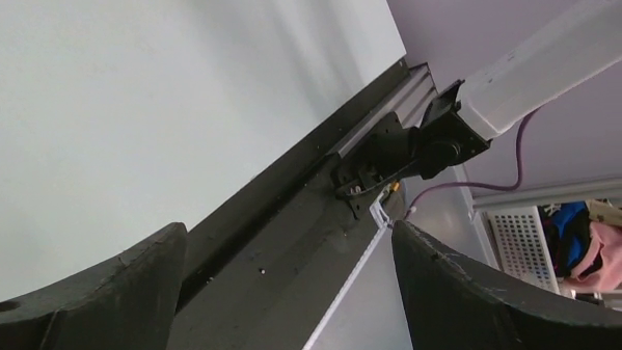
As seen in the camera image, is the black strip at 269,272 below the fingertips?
yes
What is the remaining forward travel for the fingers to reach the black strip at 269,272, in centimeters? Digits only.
9.2
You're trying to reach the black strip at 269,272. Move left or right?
left
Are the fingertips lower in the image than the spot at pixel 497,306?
no
